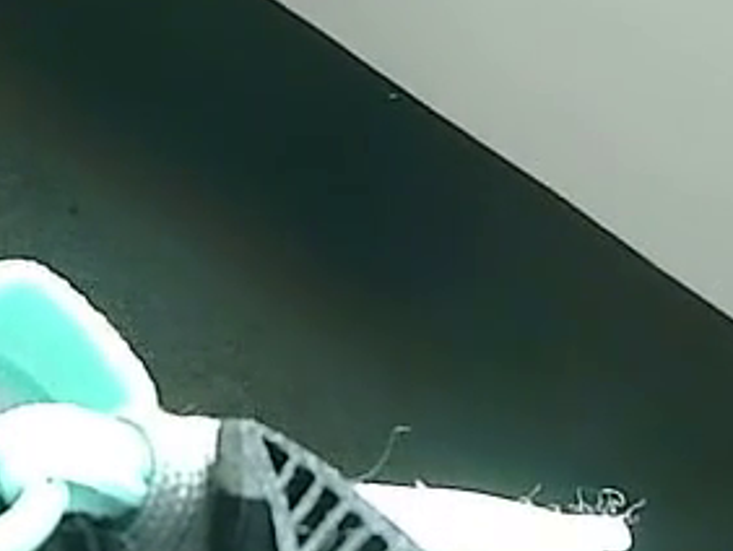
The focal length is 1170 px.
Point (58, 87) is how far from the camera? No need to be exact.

~315 mm

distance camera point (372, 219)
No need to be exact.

~321 mm

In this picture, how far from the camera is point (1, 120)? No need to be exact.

~305 mm

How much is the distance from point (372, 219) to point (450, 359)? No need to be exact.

~45 mm

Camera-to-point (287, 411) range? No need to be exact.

~288 mm

